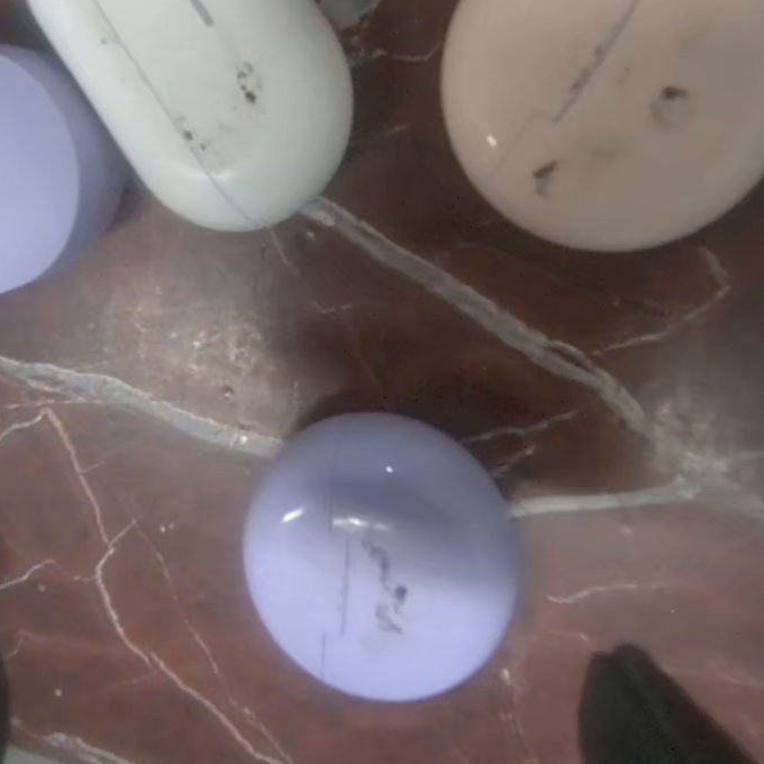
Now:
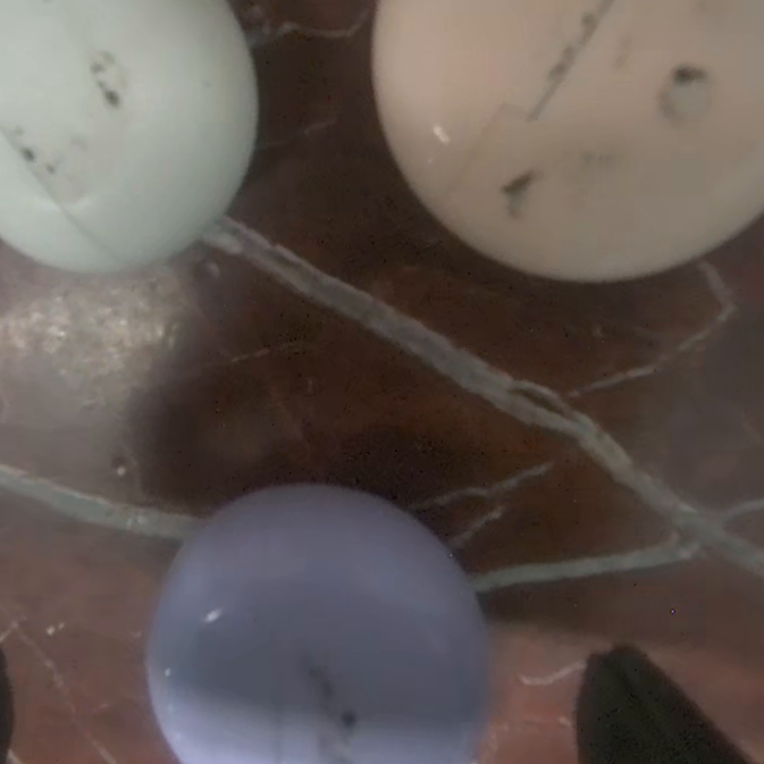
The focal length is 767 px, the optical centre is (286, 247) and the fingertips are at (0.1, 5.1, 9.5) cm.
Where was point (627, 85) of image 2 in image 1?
[627, 99]
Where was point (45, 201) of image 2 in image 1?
[198, 172]
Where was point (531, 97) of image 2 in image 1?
[556, 105]
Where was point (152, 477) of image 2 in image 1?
[253, 404]
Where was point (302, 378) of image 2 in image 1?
[376, 329]
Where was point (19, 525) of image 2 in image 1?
[145, 438]
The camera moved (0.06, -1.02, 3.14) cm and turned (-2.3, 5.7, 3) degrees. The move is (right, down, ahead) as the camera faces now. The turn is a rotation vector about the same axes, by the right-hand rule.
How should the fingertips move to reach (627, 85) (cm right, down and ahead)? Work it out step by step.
In image 1: (627, 99)
Lens distortion: small
Without the rotation = (627, 99) rotated by (2.3, -5.7, -3) degrees = (533, 58)
Disparity in x = 533 - 627 = -94 px
Pixels from centre = 533 - 286 = 247 px
Depth = (focal length * move right - pixels from centre * move ahead) / disparity = (767 * 0.06 - 247 * 3.14) / (-94) = (46.02 - 775.58) / (-94) = -729.56 / (-94) = 7.8 cm
Right of the camera = (x - centre x) * depth / focal length = (627 - 286) * 7.8 / 767 = 3.5 cm
Down from the camera = (y - centre y) * depth / focal length = (85 - 247) * 7.8 / 767 = -1.6 cm
Offset = (right, down, depth) - fingertips = (3.5, -1.6, 7.8) - (0.1, 5.1, 9.5) = (3.4, -6.7, -1.7) cm
Would closing now pinch that exact spot? no
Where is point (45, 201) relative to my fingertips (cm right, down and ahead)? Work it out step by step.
In image 1: (198, 172)
Lens distortion: small
Without the rotation = (198, 172) rotated by (2.3, -5.7, -3) degrees = (114, 146)
Disparity in x = 114 - 45 = 69 px
Pixels from centre = 114 - 286 = -172 px
Depth = (focal length * move right - pixels from centre * move ahead) / disparity = (767 * 0.06 - (-172) * 3.14) / 69 = (46.02 - (-540.08)) / 69 = 586.1 / 69 = 8.5 cm
Right of the camera = (x - centre x) * depth / focal length = (45 - 286) * 8.5 / 767 = -2.7 cm
Down from the camera = (y - centre y) * depth / focal length = (201 - 247) * 8.5 / 767 = -0.5 cm
Offset = (right, down, depth) - fingertips = (-2.7, -0.5, 8.5) - (0.1, 5.1, 9.5) = (-2.8, -5.6, -1.0) cm
Would closing now pinch that exact spot? no
